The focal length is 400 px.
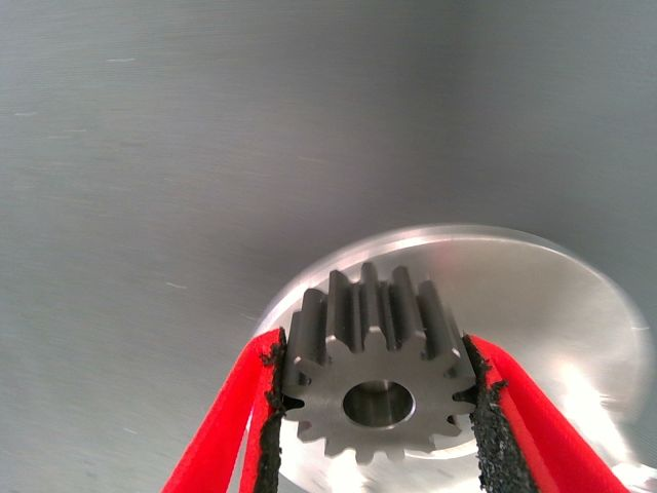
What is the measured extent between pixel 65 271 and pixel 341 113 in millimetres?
93

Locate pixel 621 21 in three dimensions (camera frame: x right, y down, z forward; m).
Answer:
(0.062, -0.050, 0.086)

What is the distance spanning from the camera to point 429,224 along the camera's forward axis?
0.109m

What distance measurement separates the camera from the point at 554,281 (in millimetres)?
115

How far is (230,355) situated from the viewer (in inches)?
5.24

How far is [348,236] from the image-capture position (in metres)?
0.111

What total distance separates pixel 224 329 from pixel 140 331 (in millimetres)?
27

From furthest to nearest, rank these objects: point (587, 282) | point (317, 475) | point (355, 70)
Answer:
point (317, 475)
point (587, 282)
point (355, 70)

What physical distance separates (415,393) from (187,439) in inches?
4.42

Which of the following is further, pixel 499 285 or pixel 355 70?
pixel 499 285

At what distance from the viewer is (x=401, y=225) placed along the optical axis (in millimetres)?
110

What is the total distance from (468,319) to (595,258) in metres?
0.040

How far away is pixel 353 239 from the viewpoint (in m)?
0.112

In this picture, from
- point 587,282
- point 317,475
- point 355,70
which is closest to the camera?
point 355,70

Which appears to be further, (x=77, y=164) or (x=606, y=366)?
(x=606, y=366)

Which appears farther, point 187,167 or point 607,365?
point 607,365

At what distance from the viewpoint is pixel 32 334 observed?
12.9 cm

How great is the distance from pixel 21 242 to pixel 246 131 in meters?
0.074

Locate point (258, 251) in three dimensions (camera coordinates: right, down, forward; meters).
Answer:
(-0.022, 0.000, 0.114)

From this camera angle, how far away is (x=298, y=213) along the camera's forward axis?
0.354 ft

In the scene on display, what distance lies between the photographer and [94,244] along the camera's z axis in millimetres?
113

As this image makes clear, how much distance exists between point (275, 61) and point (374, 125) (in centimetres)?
2.7

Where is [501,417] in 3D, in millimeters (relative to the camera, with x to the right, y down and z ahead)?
(30, 30, 72)
